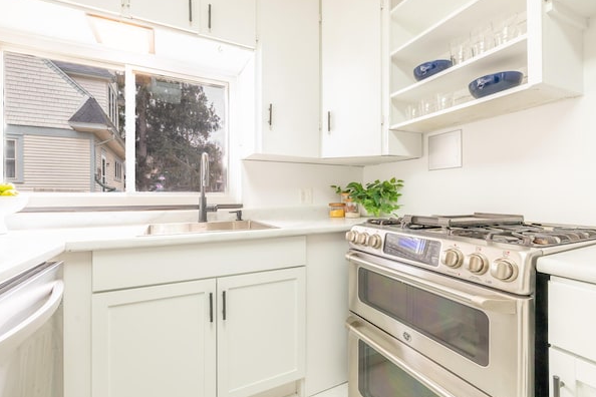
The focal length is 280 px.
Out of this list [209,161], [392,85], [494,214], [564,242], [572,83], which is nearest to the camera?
[564,242]

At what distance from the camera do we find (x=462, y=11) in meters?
1.30

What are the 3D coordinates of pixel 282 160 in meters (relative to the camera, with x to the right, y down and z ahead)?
(-0.11, -0.27, 2.01)

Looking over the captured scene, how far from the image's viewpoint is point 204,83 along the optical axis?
2.04 m

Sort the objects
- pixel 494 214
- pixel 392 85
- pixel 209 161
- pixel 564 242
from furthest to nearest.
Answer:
pixel 209 161 → pixel 392 85 → pixel 494 214 → pixel 564 242

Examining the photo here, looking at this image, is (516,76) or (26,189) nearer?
(516,76)

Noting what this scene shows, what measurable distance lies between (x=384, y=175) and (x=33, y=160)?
2.20 m

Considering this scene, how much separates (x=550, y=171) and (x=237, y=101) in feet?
6.12

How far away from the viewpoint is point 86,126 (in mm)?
1699

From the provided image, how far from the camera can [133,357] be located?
113 cm

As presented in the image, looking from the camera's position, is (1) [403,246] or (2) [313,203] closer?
(1) [403,246]

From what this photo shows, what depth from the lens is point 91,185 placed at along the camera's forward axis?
1699 millimetres

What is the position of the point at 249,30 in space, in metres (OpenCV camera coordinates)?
(-0.28, -0.98, 1.68)

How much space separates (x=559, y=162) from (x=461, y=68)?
1.97ft

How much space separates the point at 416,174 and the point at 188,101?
64.8 inches

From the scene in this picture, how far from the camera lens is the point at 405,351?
1.10 metres

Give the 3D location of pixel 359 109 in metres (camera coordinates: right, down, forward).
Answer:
(0.38, -0.55, 1.75)

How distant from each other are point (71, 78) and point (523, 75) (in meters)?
2.36

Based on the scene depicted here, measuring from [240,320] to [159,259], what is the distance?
46 centimetres

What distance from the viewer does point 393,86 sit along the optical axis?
1.68 metres

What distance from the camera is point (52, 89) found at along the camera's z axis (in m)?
1.65

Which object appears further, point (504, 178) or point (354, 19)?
point (354, 19)

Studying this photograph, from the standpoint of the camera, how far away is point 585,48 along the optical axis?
3.81ft
